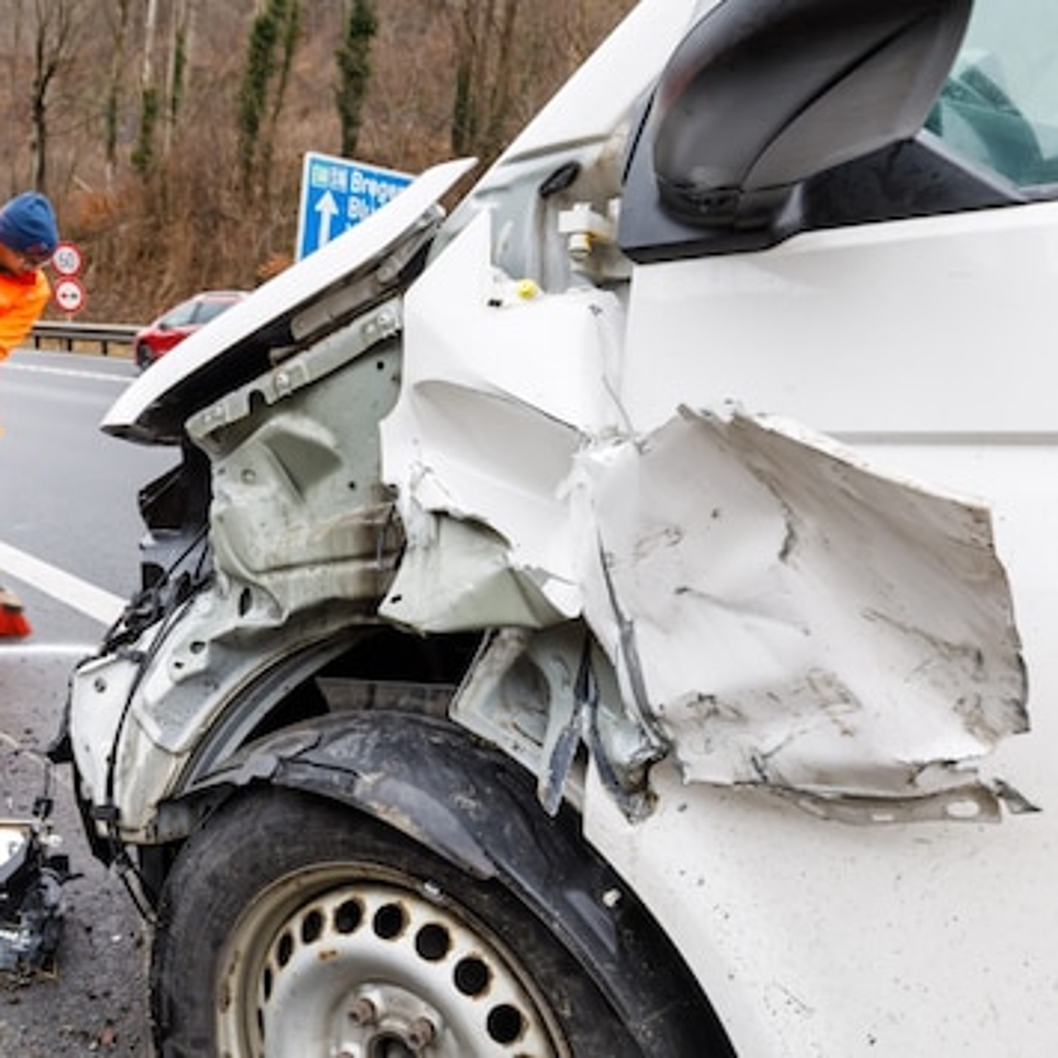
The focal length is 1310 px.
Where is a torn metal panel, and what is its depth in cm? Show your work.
Position in the image: (693, 557)
Opposite edges: (408, 378), (997, 741)
Span in pixels = sqrt((997 - 408)^2 + (741 - 378)^2) = 692 px
Actual span ≈ 93.2 cm
Distance = focal length * actual span / span in pixels = 1310 * 93.2 / 692 = 176.4 cm
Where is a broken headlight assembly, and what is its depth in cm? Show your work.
Position in the image: (7, 893)
Opposite edges: (7, 821), (7, 967)
Span in pixels = 967 - 821 = 146 px
Actual span ≈ 31.1 cm
Distance = focal length * actual span / span in pixels = 1310 * 31.1 / 146 = 279.0 cm
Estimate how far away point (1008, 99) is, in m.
1.874
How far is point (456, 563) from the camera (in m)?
2.017
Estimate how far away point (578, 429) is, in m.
1.936
